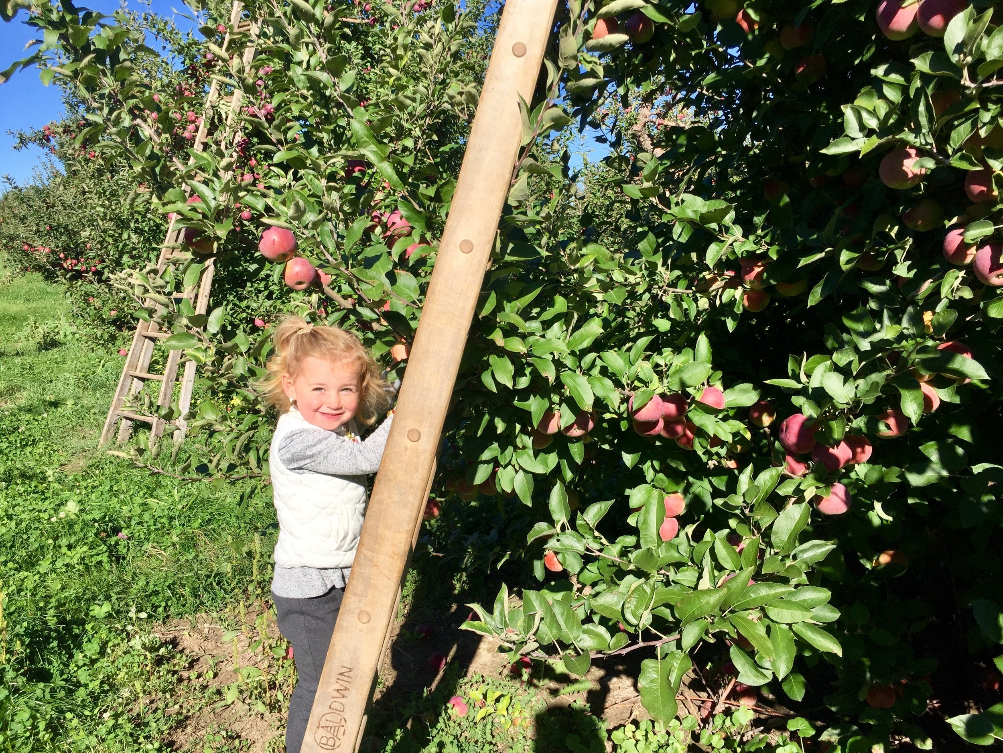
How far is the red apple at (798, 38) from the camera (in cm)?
144.5
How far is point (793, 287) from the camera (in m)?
1.491
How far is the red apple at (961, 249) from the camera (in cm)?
115.4
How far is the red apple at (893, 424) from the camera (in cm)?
124.9
